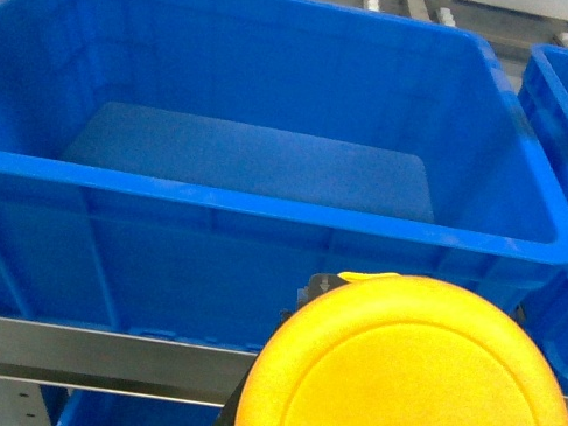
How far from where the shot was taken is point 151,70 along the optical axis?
1.768 ft

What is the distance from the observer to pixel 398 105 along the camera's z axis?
0.53 metres

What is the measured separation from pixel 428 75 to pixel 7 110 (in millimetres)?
393

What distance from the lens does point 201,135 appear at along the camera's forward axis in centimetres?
54.7

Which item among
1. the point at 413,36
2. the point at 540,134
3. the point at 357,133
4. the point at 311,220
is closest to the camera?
the point at 311,220

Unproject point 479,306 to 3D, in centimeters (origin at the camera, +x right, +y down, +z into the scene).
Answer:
(2.7, 1.3, 6.2)

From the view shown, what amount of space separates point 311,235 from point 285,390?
197 millimetres

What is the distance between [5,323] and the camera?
0.34 m

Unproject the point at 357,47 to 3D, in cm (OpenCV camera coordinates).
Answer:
(7.6, -17.1, 49.3)

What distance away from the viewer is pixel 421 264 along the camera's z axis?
26.2cm

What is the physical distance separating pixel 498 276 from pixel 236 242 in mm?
151

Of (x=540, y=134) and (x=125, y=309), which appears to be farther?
(x=540, y=134)

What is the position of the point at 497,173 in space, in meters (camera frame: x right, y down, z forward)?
(0.167, -0.031, 0.361)

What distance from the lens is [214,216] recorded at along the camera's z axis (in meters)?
0.25

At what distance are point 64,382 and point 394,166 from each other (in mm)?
396

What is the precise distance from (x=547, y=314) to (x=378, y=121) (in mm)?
281

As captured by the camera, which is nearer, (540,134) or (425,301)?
(425,301)

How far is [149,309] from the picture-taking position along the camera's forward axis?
326mm

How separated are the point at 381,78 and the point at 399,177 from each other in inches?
4.39

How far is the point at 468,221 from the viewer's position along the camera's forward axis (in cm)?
39.7

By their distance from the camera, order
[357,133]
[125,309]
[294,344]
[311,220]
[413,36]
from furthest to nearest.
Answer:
[357,133]
[413,36]
[125,309]
[311,220]
[294,344]

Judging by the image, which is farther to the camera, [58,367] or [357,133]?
[357,133]

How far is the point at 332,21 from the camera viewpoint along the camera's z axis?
480 millimetres
